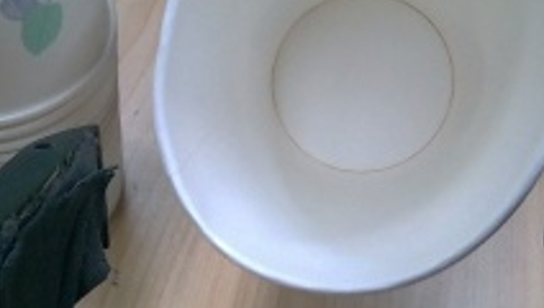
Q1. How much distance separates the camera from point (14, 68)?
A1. That's 132 millimetres.

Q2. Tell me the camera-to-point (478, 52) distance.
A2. It's roughly 128 millimetres from the lens.

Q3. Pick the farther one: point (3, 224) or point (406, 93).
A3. It would be point (406, 93).

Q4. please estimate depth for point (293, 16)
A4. About 142 millimetres.

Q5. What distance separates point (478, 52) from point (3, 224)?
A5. Approximately 105 millimetres.

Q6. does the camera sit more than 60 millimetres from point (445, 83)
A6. yes

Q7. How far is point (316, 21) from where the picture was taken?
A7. Around 143 millimetres.

